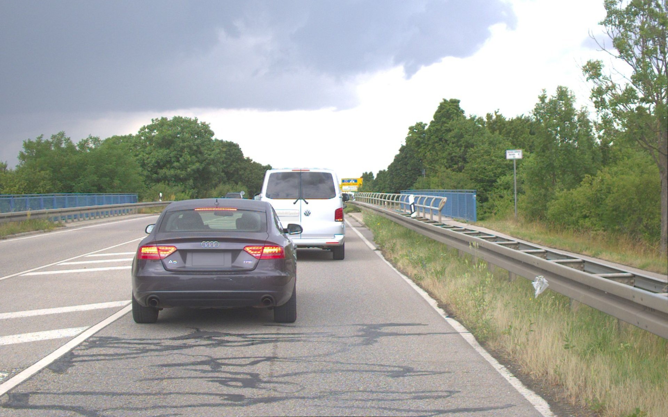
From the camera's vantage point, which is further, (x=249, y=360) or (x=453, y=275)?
(x=453, y=275)

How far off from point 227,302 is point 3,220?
26278mm

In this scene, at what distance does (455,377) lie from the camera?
9716mm

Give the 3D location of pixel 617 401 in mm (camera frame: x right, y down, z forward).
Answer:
(1884, 1291, 7855)

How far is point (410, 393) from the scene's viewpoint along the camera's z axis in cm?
909

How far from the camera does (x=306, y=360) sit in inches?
418

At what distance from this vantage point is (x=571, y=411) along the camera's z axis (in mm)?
8190

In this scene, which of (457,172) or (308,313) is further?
(457,172)

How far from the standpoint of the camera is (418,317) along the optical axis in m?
14.2

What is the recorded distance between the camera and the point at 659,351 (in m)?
9.35

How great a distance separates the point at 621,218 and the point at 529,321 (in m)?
20.1

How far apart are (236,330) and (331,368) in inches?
114

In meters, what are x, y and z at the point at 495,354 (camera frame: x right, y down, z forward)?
(1.53, 1.40, 11.15)

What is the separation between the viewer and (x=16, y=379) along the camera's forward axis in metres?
9.57

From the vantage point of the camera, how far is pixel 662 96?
2606 cm

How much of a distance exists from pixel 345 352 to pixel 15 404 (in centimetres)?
364

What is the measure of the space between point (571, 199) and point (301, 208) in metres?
13.3

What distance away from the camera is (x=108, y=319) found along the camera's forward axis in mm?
13876

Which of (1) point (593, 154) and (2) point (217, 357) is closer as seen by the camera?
(2) point (217, 357)

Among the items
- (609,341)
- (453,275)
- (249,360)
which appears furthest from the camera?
(453,275)

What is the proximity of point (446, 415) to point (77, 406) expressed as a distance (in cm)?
260

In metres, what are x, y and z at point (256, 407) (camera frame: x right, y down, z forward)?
(-0.53, 1.43, 8.45)

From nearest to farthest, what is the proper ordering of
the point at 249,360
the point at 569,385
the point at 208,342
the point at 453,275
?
the point at 569,385 < the point at 249,360 < the point at 208,342 < the point at 453,275
